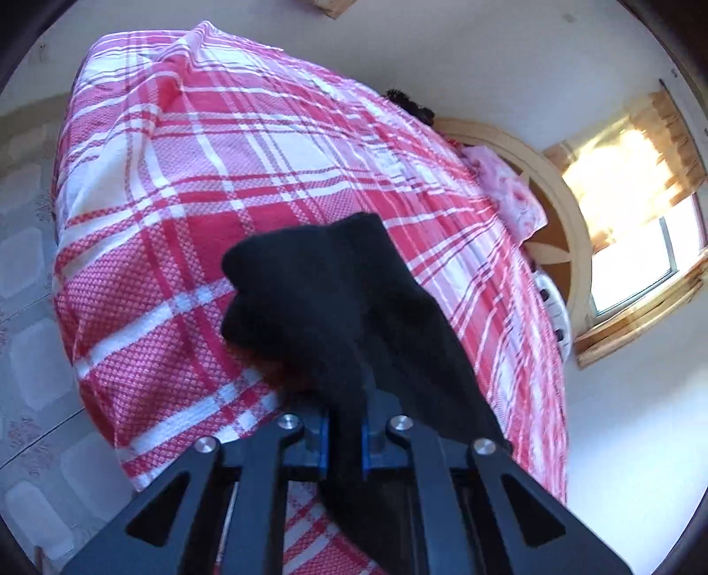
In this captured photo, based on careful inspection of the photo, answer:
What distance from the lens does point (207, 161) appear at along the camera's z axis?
12.0cm

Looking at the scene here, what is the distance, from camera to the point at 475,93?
4.125 feet

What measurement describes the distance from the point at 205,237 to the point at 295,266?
45 millimetres

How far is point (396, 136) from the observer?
0.39 meters

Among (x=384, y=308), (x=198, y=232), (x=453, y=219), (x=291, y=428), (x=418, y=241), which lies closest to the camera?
(x=291, y=428)

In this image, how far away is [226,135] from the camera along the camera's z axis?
0.446 ft

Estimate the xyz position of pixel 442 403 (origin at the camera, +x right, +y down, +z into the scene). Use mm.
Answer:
(58, 61, 149)

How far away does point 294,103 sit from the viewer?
20.1cm

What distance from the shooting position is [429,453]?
0.212ft

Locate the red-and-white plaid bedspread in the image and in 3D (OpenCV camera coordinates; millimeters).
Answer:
[186,186], at (-77, -56, 106)

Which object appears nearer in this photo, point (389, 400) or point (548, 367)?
point (389, 400)

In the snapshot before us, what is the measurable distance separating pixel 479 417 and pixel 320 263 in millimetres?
151

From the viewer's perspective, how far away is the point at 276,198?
145 millimetres

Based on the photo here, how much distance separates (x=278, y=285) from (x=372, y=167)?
0.21 metres

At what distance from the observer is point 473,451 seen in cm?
6.4

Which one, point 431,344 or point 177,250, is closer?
point 177,250

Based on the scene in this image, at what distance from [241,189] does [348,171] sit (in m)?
0.11

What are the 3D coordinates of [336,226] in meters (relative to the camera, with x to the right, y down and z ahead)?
(-0.005, -0.039, 0.138)

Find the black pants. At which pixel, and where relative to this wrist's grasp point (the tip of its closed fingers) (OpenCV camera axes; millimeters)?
(336, 301), offset (-4, -35, -19)
